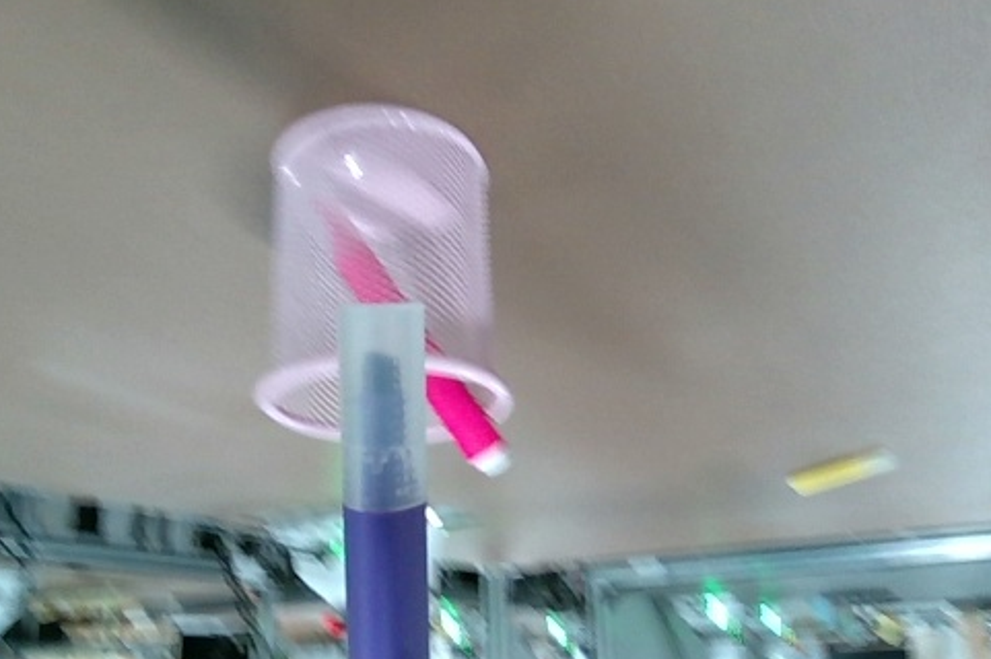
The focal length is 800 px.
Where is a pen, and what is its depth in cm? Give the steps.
Location: (386, 625)
Endpoints: (348, 616), (428, 614)
Apparent size = √((428 − 348)² + (616 − 614)²) = 80 px
Physical size ≈ 1.4 cm
Distance = focal length × physical size / apparent size = 800 × 1.4 / 80 = 14.0 cm
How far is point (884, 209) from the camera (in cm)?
34.0
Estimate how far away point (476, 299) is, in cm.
28.2
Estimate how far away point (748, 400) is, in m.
0.608
